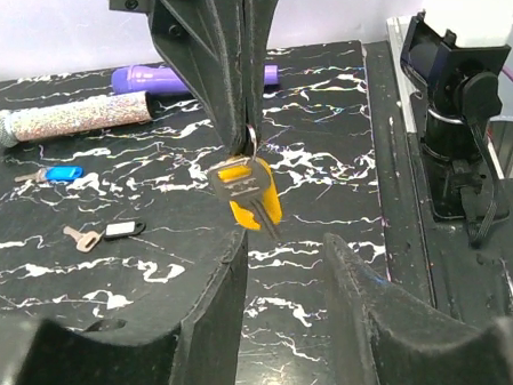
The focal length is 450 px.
1. After trading the spots of the black-headed key near (109, 233) and the yellow-headed key near (243, 191), which way would the yellow-headed key near (243, 191) have moved in the picture, left or right?
Left
2. Told to pick the object farther left in the photo, which should the robot choose: the yellow-headed key near (243, 191) or the black-headed key near (109, 233)?
The black-headed key
